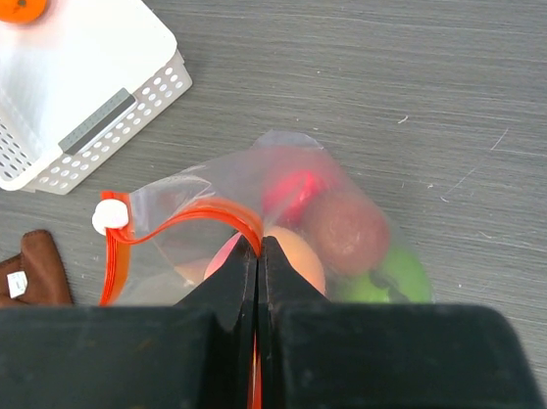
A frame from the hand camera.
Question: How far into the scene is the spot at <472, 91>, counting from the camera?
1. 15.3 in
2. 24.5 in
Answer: 1. 15.3 in

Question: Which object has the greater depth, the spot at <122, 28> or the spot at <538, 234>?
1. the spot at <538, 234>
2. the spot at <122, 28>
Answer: 2. the spot at <122, 28>

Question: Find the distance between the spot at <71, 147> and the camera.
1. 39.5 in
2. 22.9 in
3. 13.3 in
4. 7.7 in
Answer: 3. 13.3 in

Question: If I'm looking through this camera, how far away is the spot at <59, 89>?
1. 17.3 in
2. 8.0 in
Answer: 1. 17.3 in

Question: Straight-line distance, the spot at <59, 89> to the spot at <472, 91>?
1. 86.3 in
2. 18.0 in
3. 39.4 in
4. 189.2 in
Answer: 2. 18.0 in

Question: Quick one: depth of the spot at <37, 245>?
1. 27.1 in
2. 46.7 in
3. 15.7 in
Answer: 3. 15.7 in

